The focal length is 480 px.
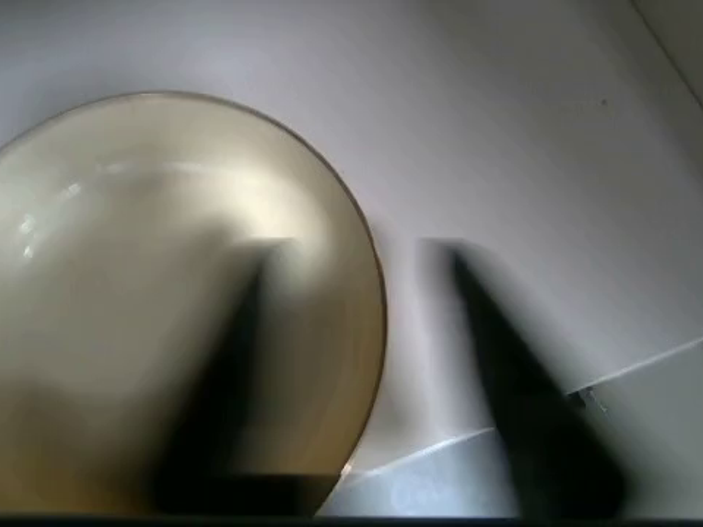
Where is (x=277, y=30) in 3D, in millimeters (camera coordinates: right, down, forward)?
(-31, -99, 202)

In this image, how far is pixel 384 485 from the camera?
0.156 metres

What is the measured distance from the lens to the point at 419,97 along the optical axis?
0.191 m

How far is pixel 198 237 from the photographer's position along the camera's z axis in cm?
14.8

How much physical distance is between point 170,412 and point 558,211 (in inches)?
5.74

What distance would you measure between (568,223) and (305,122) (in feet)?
0.344

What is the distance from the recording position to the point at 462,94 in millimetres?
190

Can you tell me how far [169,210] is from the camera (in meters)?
0.148

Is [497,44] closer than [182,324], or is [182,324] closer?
[182,324]

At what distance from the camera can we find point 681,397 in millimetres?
164

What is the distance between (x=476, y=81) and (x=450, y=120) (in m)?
0.020

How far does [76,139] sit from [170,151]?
28 millimetres

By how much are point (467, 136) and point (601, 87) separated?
0.170 ft

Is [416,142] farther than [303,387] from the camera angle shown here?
Yes

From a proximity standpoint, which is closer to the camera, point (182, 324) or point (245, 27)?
point (182, 324)

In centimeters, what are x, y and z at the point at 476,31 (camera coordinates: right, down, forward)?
(5.0, -9.4, 19.7)

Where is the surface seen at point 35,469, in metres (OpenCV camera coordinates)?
(-0.086, 0.056, 0.127)

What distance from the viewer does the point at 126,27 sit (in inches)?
8.06

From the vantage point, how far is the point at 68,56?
201mm

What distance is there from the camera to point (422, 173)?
183 millimetres
